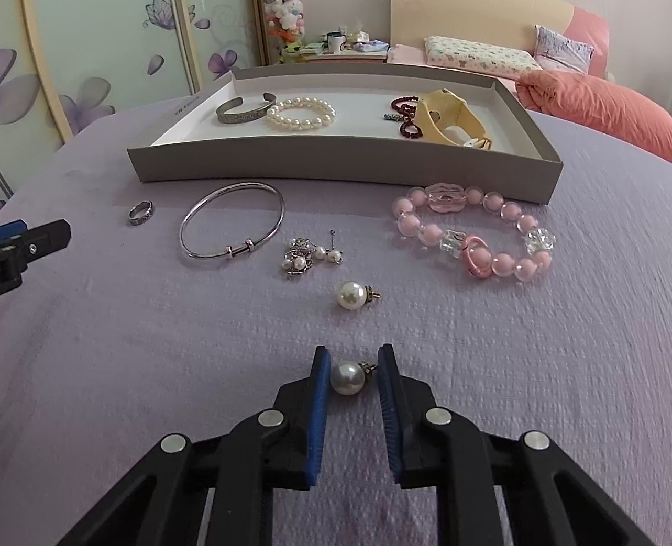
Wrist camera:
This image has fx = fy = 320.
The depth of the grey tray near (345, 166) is 19.6 cm.
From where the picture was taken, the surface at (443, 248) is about 15.9 cm away.
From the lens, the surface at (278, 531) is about 8.6 cm away.
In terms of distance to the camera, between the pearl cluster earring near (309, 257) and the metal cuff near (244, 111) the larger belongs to the metal cuff.
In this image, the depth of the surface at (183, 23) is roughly 103.7 cm.
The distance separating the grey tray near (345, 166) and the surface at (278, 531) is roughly 19.5 cm.
